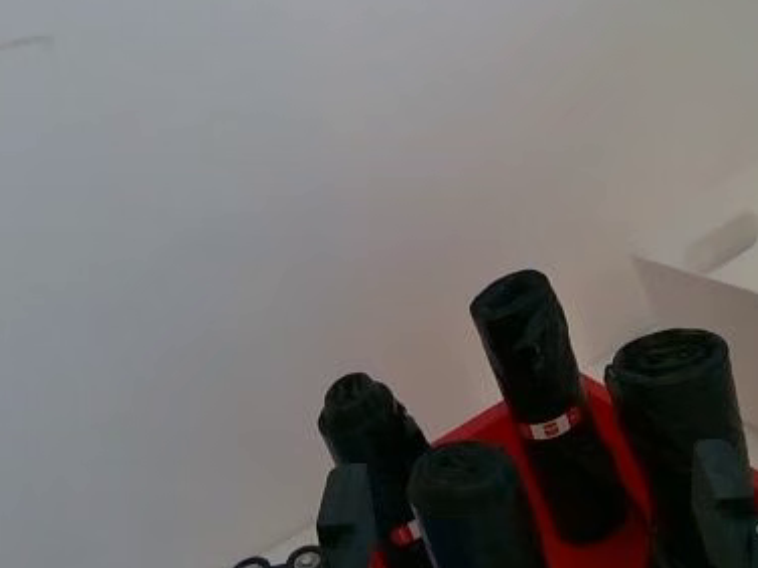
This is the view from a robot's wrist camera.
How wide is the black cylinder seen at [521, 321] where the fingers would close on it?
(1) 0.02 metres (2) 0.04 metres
(2) 0.04 metres
